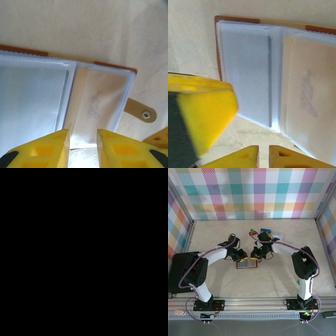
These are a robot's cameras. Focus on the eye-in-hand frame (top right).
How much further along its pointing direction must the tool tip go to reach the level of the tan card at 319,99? 0.053 m
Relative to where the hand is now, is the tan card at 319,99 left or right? Right
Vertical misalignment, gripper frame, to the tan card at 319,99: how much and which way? Up 0.002 m
